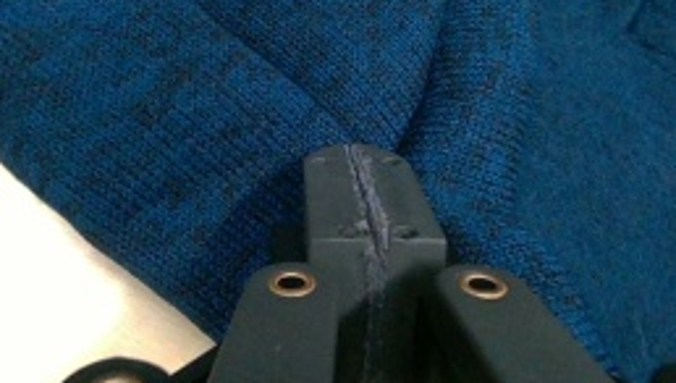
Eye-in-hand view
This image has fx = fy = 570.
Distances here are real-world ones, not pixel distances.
1. Point (465, 93) and point (386, 355): distance?
About 5.3 centimeters
2. Depth reading at point (386, 355)?
About 7.9 centimeters
3. Compute the depth of point (250, 316) in camera coordinates.
About 6.3 centimeters
4. Point (465, 93) is how far from the camera?
About 10.8 centimeters
